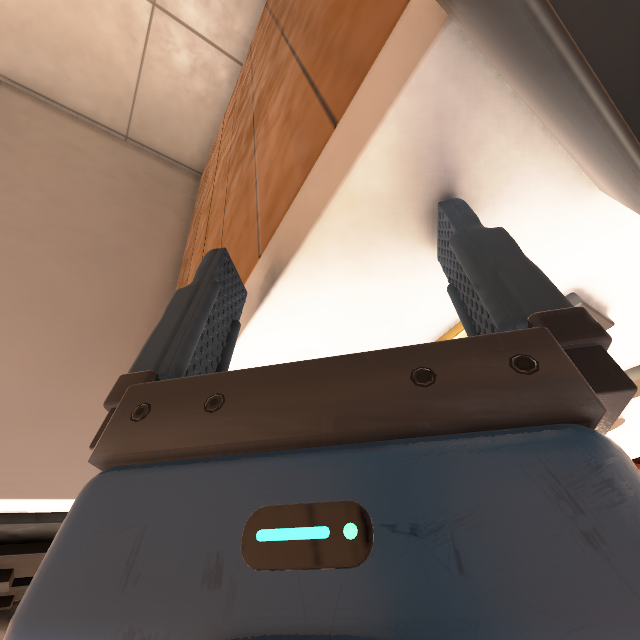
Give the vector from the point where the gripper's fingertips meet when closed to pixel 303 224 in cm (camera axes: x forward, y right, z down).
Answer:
(-0.6, -1.3, -1.1)

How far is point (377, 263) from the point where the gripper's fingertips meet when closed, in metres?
0.02

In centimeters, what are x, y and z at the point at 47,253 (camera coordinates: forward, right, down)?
(51.6, -44.0, -10.7)

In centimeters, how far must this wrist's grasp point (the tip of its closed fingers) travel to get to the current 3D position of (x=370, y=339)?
7.1

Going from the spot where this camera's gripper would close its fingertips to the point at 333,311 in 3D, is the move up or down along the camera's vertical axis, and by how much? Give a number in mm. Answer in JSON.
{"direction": "down", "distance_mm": 27}

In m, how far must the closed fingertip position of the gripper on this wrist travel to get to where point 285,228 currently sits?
0.03

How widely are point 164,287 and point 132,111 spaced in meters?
0.55

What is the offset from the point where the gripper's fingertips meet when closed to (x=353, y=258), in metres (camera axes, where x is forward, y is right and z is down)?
(0.001, 0.010, 0.003)

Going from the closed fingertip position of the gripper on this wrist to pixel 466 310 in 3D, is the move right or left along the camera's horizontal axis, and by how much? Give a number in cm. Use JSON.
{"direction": "right", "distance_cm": 4.7}

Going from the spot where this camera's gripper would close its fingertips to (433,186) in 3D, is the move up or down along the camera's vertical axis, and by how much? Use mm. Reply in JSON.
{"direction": "up", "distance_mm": 23}

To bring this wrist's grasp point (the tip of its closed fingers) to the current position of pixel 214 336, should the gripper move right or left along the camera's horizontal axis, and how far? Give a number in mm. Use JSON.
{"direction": "left", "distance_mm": 47}

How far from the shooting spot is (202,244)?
45.1cm

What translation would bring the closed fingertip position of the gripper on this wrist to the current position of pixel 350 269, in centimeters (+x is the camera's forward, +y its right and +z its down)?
(0.5, 0.9, 0.7)

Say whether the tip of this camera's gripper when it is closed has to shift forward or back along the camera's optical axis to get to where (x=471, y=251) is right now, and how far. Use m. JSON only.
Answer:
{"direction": "back", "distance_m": 0.047}

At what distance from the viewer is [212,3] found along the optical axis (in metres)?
0.70

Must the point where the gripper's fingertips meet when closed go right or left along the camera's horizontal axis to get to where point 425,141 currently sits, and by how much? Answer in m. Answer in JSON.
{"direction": "right", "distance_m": 0.033}

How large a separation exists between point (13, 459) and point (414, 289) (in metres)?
0.44

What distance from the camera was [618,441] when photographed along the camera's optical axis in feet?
1.56

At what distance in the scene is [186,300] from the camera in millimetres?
119
